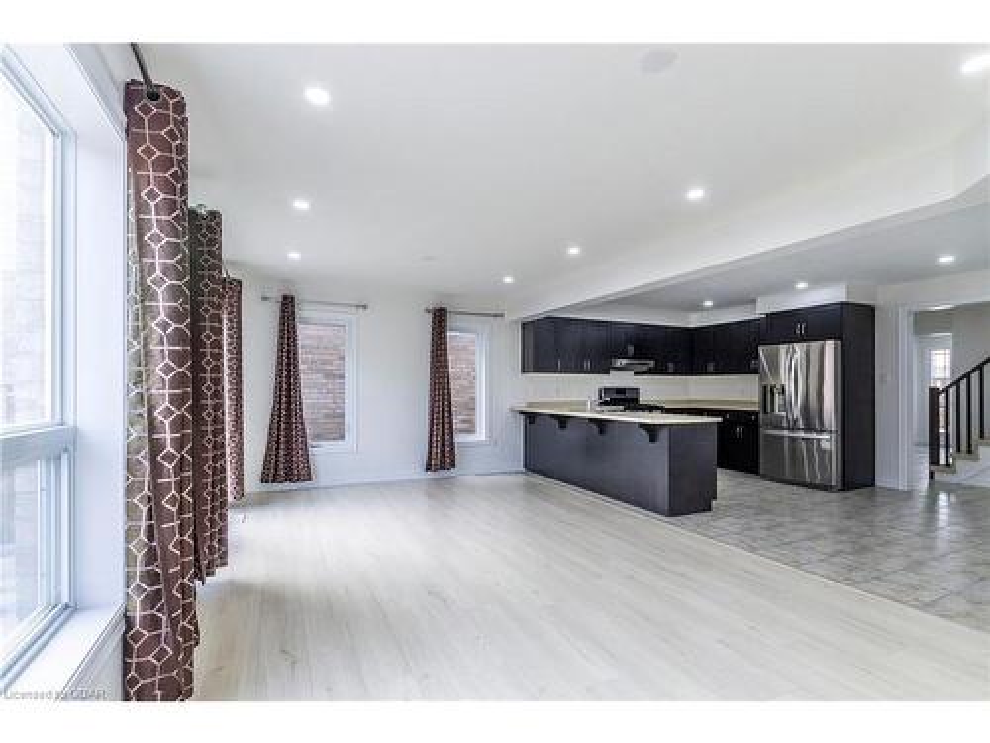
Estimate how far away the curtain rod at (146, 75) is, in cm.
180.6
